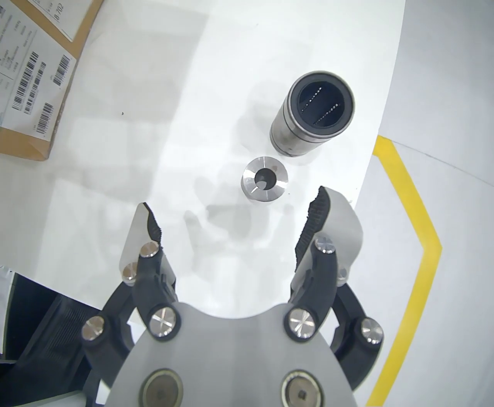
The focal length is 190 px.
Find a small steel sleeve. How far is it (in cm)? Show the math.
Position in the image: (264, 183)
Edge pixels: (241, 179), (288, 179)
Size in pixels = 288 - 241 = 47 px
Physical size ≈ 3.9 cm
Depth = focal length * physical size / size in pixels = 190 * 3.9 / 47 = 15.8 cm
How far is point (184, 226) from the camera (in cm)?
20.2
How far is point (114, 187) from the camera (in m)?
0.202
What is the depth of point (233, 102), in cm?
20.0
